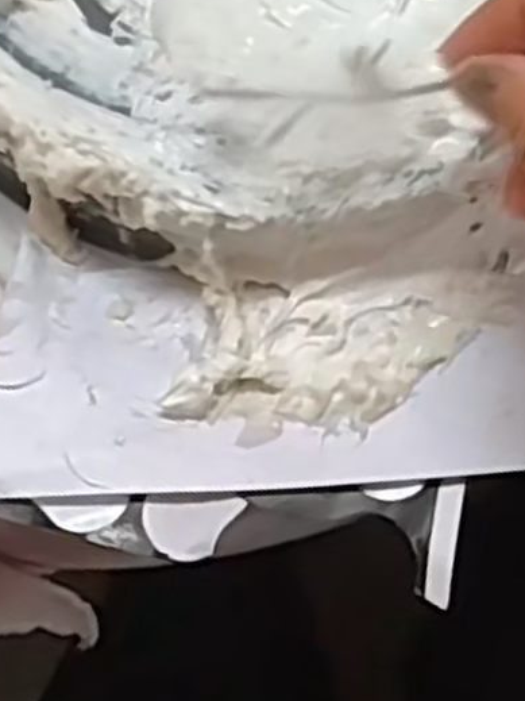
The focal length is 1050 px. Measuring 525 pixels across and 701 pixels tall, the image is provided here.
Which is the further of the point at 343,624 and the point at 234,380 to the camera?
the point at 343,624

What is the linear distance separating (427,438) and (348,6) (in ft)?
0.43

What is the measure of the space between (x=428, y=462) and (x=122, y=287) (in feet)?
0.35

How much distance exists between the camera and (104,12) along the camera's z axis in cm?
33.4

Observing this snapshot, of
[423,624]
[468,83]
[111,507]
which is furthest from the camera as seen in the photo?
[423,624]

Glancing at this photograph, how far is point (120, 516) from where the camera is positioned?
11.82 inches

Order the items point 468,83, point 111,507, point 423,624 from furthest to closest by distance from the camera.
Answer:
point 423,624, point 111,507, point 468,83

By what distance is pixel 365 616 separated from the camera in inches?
26.42

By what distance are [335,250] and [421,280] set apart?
1.21 inches

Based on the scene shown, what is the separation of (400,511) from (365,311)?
58mm

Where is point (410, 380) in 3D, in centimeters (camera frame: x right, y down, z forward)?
(4.3, 0.8, 31.1)

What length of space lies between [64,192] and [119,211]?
1.7 cm

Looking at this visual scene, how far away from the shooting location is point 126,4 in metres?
0.33

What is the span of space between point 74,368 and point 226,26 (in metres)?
0.11

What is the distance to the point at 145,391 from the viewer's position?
31.1 centimetres

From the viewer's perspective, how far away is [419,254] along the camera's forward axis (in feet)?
1.05

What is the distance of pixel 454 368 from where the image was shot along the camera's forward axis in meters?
0.31

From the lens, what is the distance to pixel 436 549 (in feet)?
0.97

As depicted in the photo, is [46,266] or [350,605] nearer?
[46,266]

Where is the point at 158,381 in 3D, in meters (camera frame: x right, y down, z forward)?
(-0.031, 0.009, 0.314)

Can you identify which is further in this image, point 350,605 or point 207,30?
point 350,605

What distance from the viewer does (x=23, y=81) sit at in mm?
309

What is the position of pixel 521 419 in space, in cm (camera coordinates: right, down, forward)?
(7.3, 1.9, 30.5)
